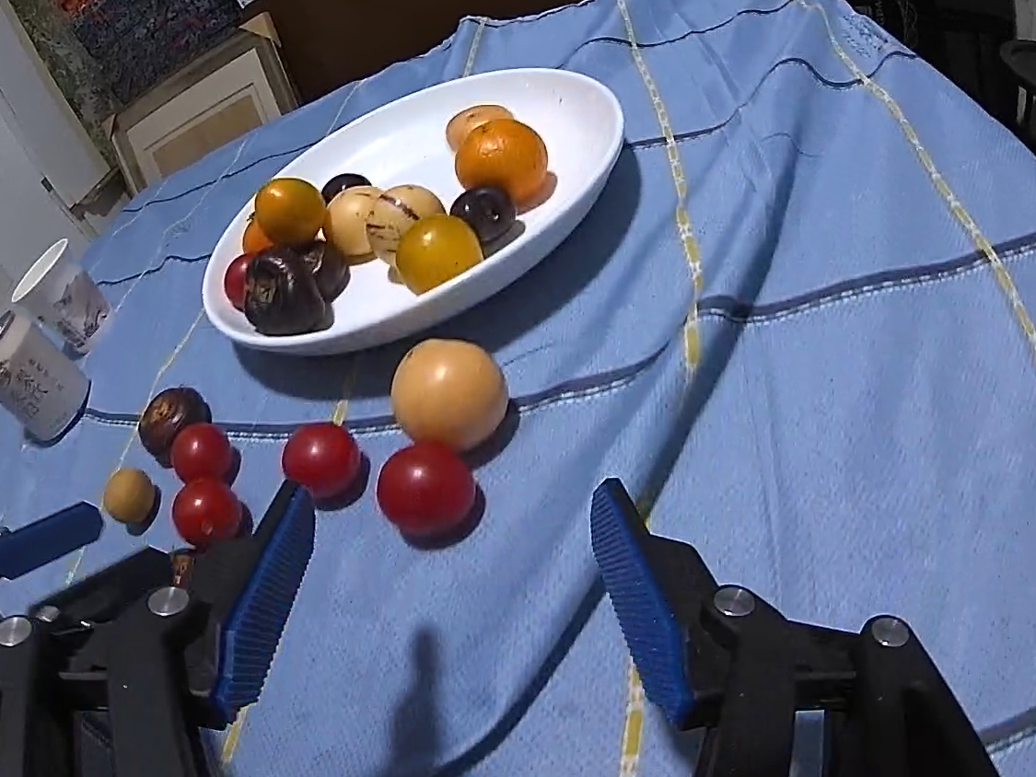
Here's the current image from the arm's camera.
Query: Does the larger tan fruit measure less than 2 cm from side to side?
A: Yes
B: No
Result: B
Query: Depth-wise, which is further back, the white can or the paper cup?
A: the paper cup
B: the white can
Result: A
Query: In terms of distance to the camera, which is greater: the larger tan fruit or the white oval plate?
A: the white oval plate
B: the larger tan fruit
Result: A
